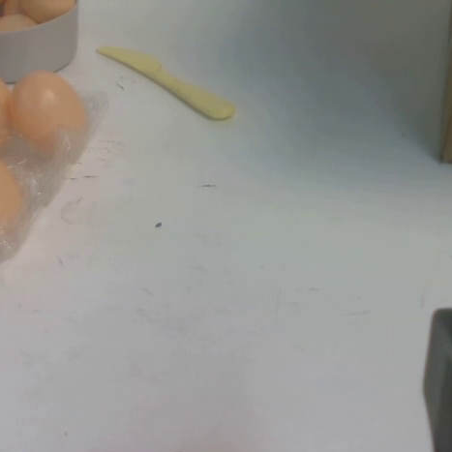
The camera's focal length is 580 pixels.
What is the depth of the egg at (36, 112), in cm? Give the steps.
Real size: about 4.6 cm
Edge pixels: (13, 125), (76, 93)
Size in pixels = sqrt((76 - 13)^2 + (125 - 93)^2) = 71 px
Distance = focal length * real size / size in pixels = 580 * 4.6 / 71 = 37.6 cm
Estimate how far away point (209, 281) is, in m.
0.302
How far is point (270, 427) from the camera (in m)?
0.238
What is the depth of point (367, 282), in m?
0.295
